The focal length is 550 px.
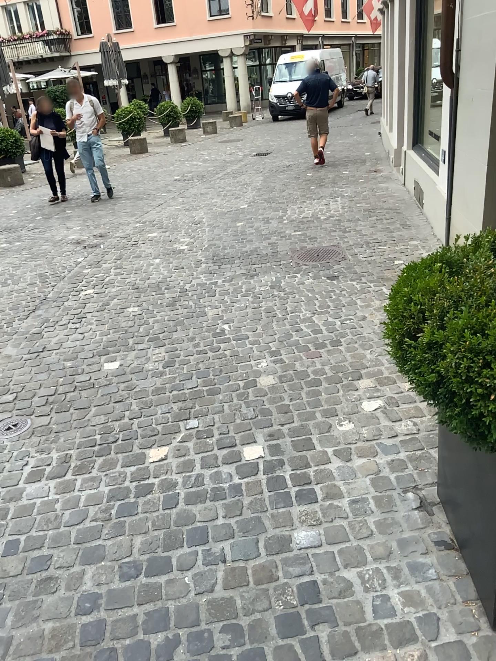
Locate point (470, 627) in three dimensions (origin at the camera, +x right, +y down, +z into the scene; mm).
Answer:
(666, 907, 1651)

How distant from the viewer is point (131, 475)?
8.18 feet

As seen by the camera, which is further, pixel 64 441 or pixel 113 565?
pixel 64 441

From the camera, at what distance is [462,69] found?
3930mm

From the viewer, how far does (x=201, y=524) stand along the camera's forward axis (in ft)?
7.10

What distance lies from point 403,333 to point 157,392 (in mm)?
1928

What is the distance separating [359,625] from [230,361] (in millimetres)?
1918

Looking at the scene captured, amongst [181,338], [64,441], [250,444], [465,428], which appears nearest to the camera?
[465,428]

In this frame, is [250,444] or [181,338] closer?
[250,444]

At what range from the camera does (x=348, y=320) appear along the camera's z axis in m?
3.78

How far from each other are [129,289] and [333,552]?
342 cm

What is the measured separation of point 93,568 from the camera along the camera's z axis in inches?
79.6

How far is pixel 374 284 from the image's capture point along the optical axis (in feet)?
14.1

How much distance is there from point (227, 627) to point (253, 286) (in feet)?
10.3

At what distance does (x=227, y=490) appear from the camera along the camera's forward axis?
91.7 inches

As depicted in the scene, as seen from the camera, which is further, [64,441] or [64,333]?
[64,333]

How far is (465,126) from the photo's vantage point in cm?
407

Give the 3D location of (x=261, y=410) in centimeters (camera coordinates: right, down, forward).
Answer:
(7, 45, 287)

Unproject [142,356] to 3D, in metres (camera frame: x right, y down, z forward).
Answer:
(-0.69, 0.22, 3.63)

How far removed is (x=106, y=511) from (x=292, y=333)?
5.89 feet

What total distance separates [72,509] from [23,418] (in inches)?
37.5

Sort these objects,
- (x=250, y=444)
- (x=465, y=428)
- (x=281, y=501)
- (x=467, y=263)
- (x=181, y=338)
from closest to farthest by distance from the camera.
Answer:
(x=465, y=428) < (x=467, y=263) < (x=281, y=501) < (x=250, y=444) < (x=181, y=338)

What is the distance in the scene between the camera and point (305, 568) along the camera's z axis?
191 centimetres
